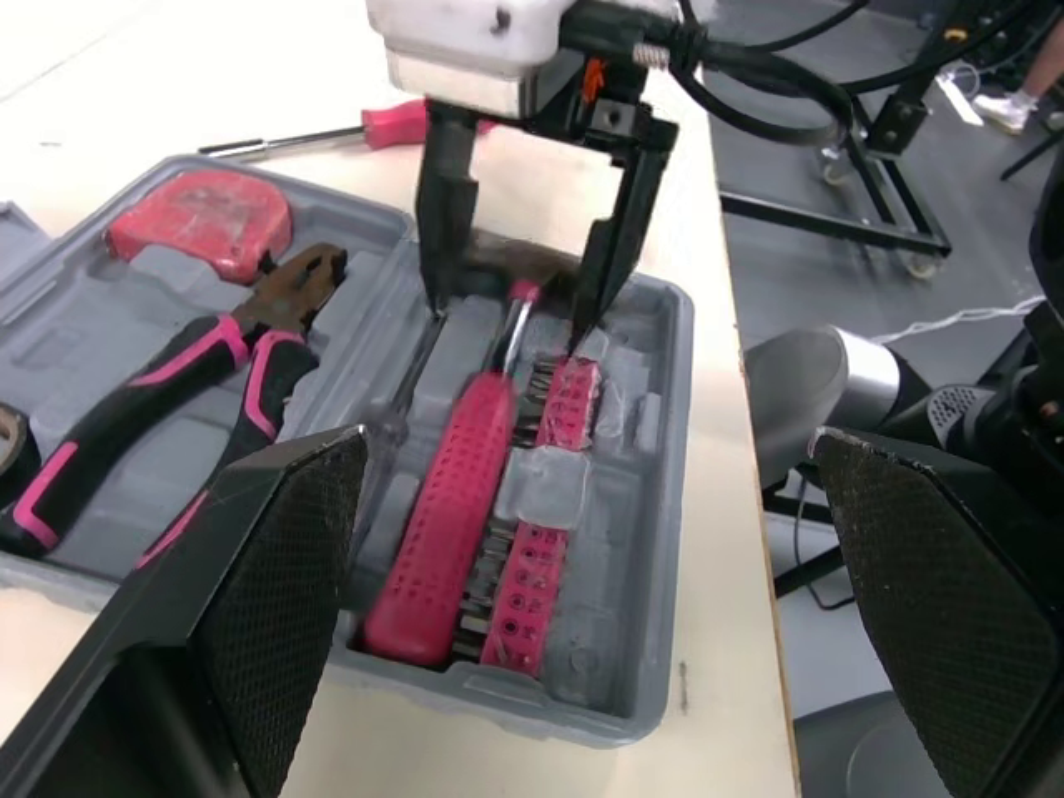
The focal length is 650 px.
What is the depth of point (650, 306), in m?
0.296
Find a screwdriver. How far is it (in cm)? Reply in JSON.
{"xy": [394, 122], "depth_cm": 35.4}
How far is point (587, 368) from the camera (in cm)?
25.3
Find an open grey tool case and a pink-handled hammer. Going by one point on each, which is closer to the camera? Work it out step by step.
Open grey tool case: pixel (650, 547), depth ≈ 20.7 cm
Pink-handled hammer: pixel (444, 541), depth ≈ 18.6 cm
Compare the depths: 18.6 < 20.7
Closer: pink-handled hammer
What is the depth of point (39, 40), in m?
0.394
